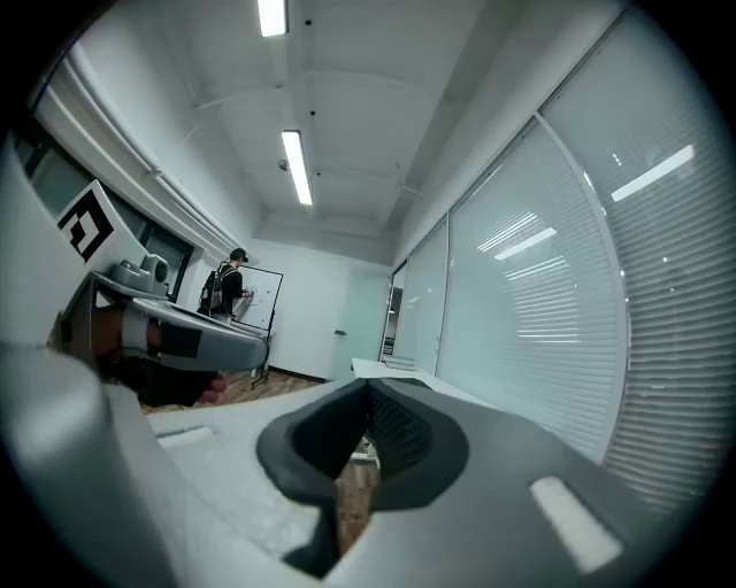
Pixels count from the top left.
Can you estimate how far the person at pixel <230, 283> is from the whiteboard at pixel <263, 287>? 0.64 metres
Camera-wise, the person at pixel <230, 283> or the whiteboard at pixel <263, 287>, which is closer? the person
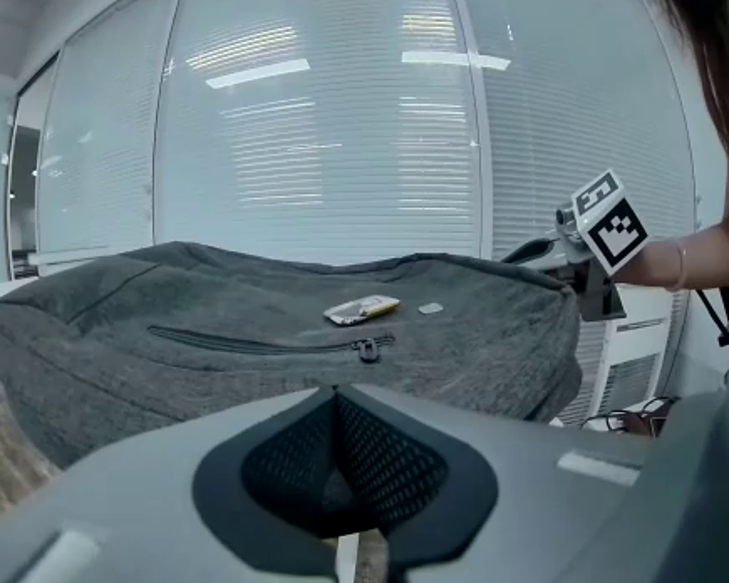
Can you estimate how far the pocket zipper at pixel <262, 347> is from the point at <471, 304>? 0.18 metres
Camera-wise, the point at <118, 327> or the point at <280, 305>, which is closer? the point at <118, 327>
